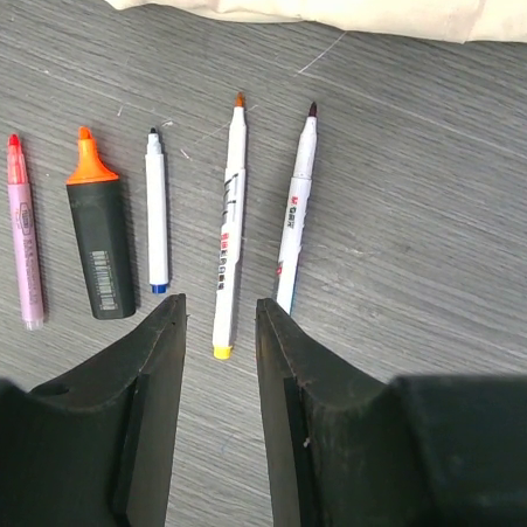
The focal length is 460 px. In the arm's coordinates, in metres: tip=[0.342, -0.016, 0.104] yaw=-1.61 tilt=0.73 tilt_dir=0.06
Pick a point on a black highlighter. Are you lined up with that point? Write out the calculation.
Black highlighter: pixel (98, 247)
Spot straight below the gripper: (237, 262)
Error right in the picture ≈ -0.070 m
Error up in the picture ≈ 0.008 m
Picture right, in the arm's axes = (cos(yaw), sin(yaw)) = (cos(-1.61), sin(-1.61)) = (-0.039, -0.999)
Picture up, in the arm's axes = (-sin(yaw), cos(yaw)) = (0.999, -0.039)
Move = error right * picture right + error up * picture up = -0.070 * (-0.039, -0.999) + 0.008 * (0.999, -0.039) = (0.011, 0.070) m
Goal = tip + move = (0.342, -0.016) + (0.011, 0.070) = (0.353, 0.054) m
Distance to move = sqrt(0.011^2 + 0.070^2) = 0.071 m
Lined up (within 0.02 m)? 0.071 >= 0.02, so no
